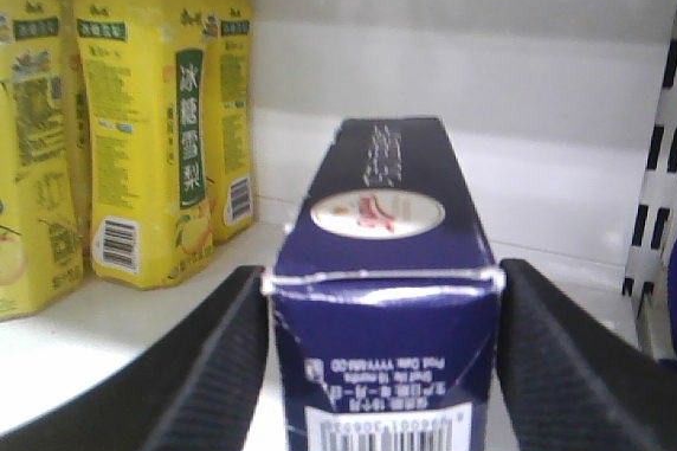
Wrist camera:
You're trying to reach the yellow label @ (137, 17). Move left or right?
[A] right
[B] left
[B]
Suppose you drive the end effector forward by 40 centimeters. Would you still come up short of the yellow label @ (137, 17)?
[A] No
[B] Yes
[A]
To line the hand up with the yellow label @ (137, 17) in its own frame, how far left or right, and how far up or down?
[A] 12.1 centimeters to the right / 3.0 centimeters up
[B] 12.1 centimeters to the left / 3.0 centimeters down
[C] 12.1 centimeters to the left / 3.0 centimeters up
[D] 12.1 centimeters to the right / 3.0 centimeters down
[C]
